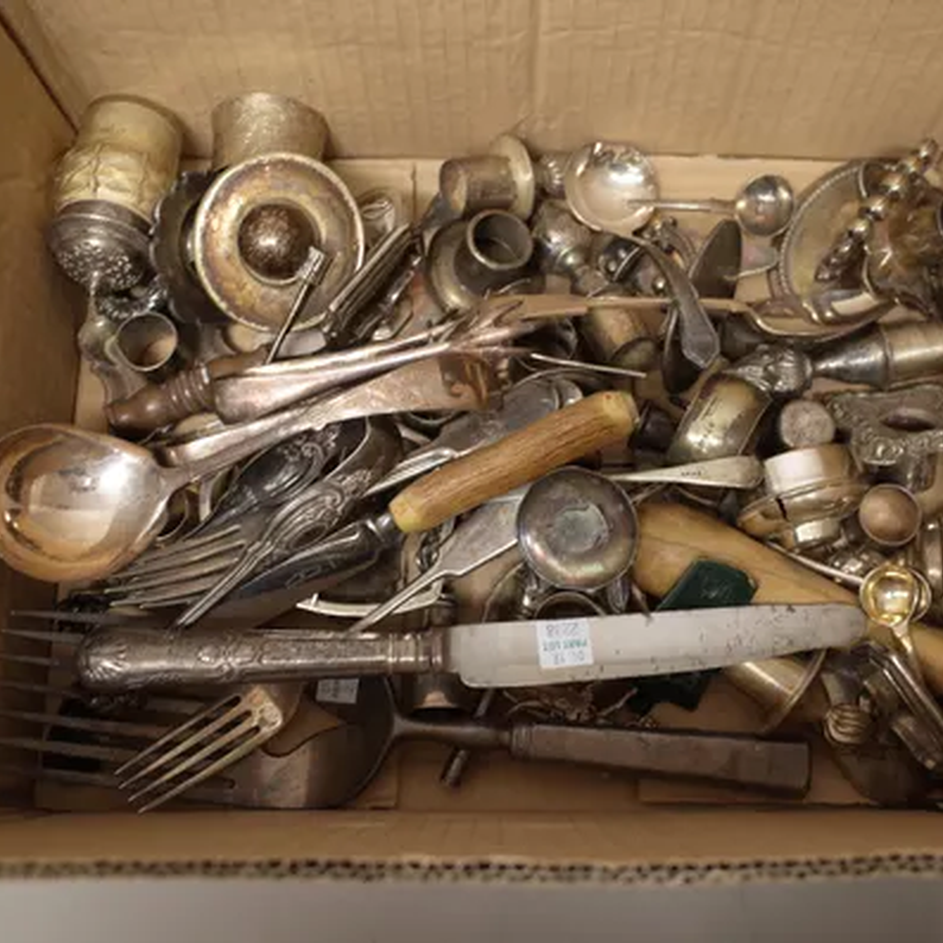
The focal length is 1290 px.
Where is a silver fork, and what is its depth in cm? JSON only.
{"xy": [207, 742], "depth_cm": 39.2}
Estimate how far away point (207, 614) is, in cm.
40.2
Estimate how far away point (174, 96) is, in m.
0.439
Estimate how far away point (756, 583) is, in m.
0.409
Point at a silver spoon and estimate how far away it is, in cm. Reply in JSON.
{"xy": [129, 485], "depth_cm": 41.1}
